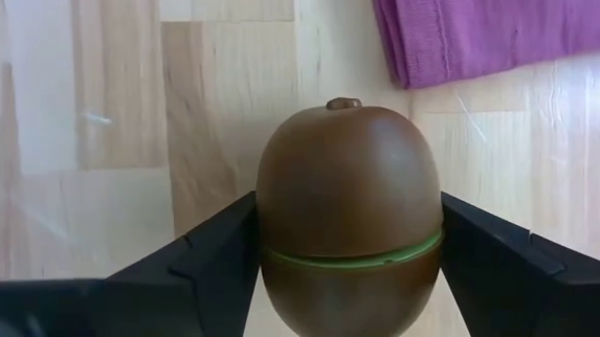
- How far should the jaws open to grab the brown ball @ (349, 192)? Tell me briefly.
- Something like 47 millimeters.
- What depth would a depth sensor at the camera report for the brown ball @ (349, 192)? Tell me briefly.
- Looks like 77 millimeters.
